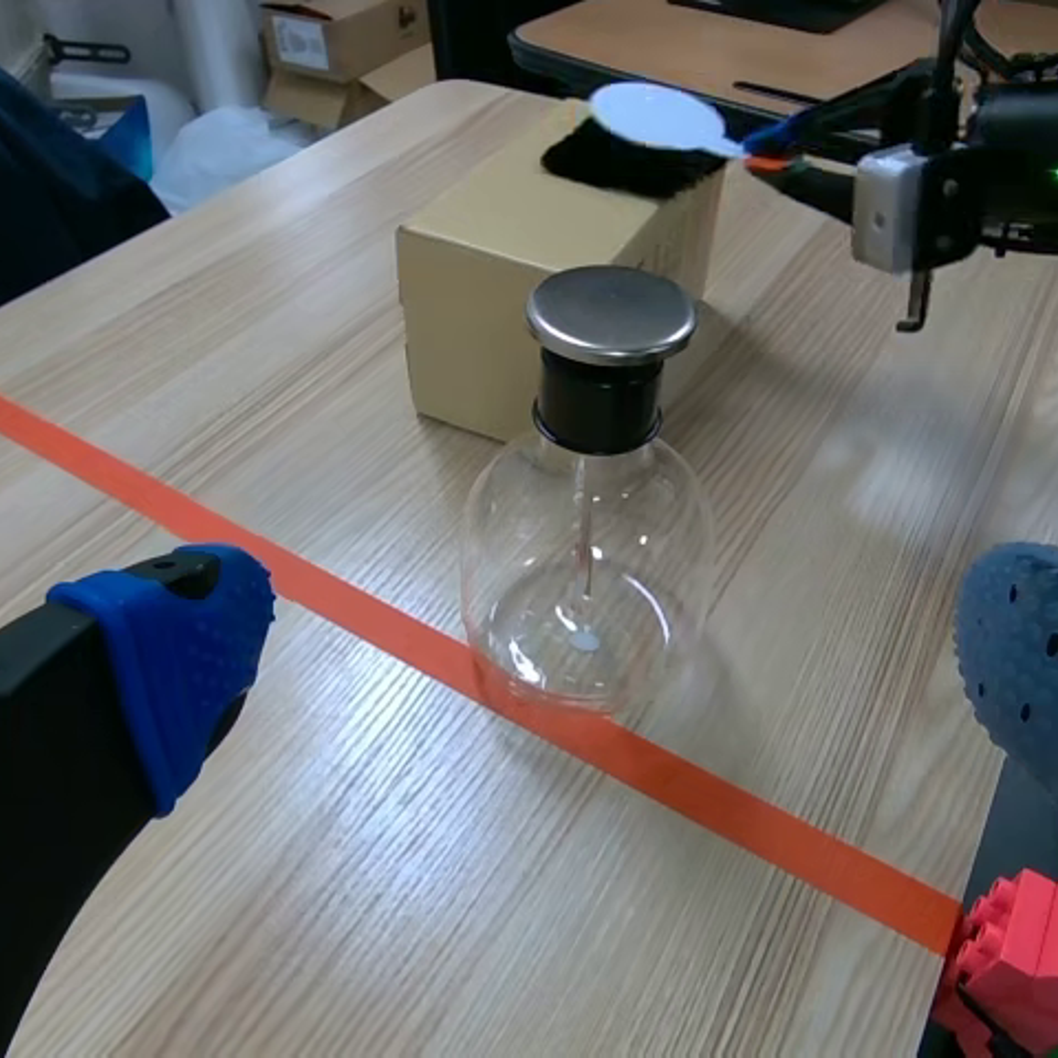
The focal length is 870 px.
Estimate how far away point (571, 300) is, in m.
0.250
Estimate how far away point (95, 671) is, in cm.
8.3
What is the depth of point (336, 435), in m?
0.443
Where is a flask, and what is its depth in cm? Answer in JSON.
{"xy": [587, 527], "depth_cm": 28.9}
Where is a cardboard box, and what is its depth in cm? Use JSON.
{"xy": [512, 225], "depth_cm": 37.6}
